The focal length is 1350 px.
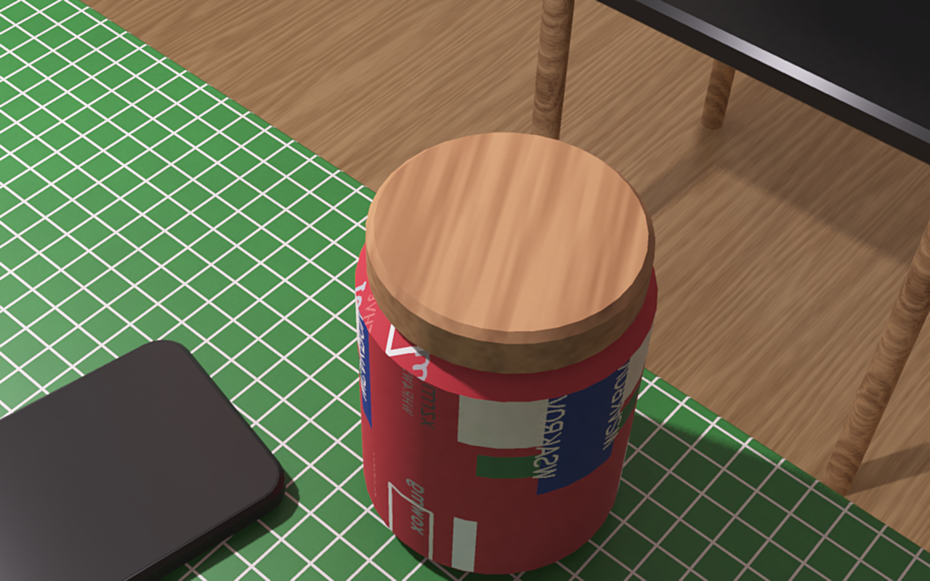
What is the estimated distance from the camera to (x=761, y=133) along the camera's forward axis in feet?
5.503

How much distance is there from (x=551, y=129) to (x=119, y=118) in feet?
2.662

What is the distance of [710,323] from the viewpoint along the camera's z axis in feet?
4.829

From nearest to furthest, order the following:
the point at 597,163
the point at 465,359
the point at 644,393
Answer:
the point at 465,359
the point at 597,163
the point at 644,393

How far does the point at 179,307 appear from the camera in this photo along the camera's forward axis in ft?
1.463

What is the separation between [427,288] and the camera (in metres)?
0.313

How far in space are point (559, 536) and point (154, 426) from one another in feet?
0.415

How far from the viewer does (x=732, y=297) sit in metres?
1.498

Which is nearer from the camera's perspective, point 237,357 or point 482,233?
point 482,233

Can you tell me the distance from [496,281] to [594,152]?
135.0 centimetres

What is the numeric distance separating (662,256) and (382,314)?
123.3cm

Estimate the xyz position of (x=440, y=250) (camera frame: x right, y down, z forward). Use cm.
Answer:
(-0.6, -1.0, 32.1)

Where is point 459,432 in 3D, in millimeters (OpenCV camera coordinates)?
(-1, 35, 329)

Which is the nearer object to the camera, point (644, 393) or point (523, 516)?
point (523, 516)

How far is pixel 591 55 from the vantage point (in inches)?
69.56

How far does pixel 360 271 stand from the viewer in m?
0.340

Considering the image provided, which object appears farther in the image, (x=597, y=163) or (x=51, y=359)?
(x=51, y=359)

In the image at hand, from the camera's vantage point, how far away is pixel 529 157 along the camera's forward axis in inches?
13.49

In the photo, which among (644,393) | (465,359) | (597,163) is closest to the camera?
(465,359)

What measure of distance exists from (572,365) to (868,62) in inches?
31.81

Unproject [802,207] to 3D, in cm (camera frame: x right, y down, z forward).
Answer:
(39.8, -9.8, 159.4)

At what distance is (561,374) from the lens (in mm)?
318
